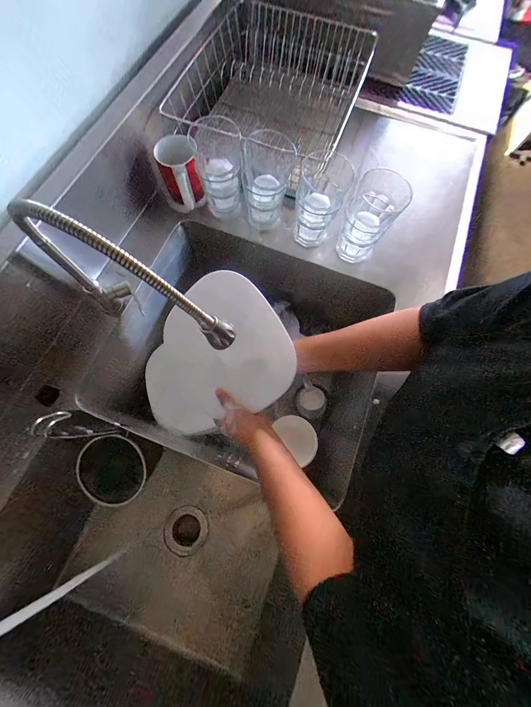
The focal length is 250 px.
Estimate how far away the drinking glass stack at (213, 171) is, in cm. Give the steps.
Opposite edges: (209, 115), (235, 214)
True size ~ 20.8 cm
Apparent size = sqrt((235 - 209)**2 + (214 - 115)**2) = 102 px
Distance from the camera = focal length * true size / apparent size = 250 * 20.8 / 102 = 51.0 cm
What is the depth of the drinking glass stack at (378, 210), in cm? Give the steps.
Opposite edges: (401, 175), (338, 257)
True size ~ 19.9 cm
Apparent size = sqrt((401 - 338)**2 + (257 - 175)**2) = 103 px
Distance from the camera = focal length * true size / apparent size = 250 * 19.9 / 103 = 48.3 cm
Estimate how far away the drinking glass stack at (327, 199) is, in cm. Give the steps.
Opposite edges: (331, 152), (315, 247)
True size ~ 19.5 cm
Apparent size = sqrt((331 - 315)**2 + (247 - 152)**2) = 96 px
Distance from the camera = focal length * true size / apparent size = 250 * 19.5 / 96 = 50.8 cm
